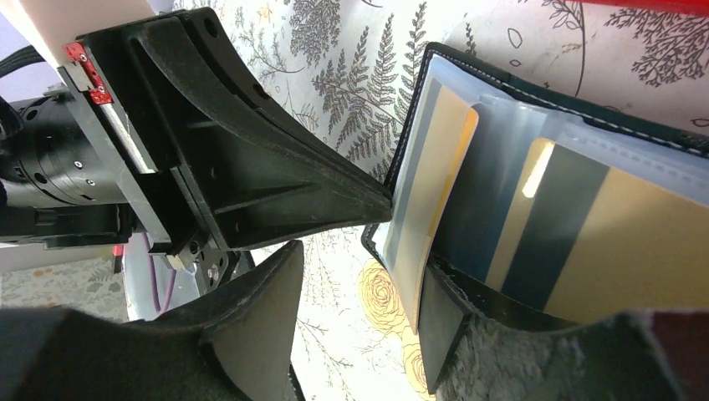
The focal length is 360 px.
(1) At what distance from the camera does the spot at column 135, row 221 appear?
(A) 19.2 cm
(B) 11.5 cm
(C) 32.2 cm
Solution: (C) 32.2 cm
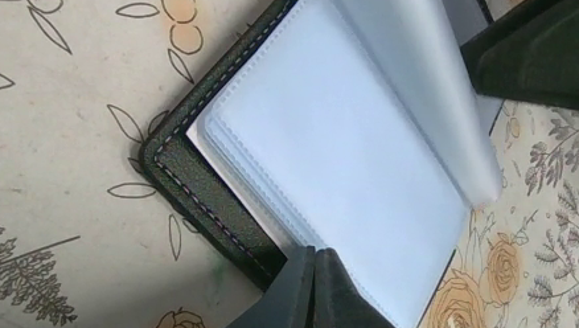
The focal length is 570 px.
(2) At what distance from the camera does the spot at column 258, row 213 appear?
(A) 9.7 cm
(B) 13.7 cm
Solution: (B) 13.7 cm
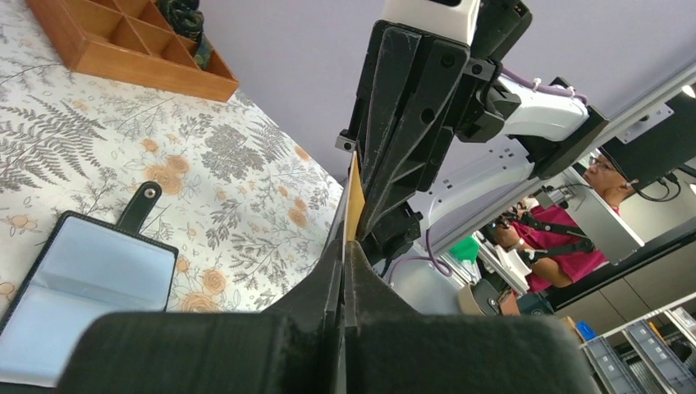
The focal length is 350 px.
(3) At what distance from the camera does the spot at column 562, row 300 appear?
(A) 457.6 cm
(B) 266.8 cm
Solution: (A) 457.6 cm
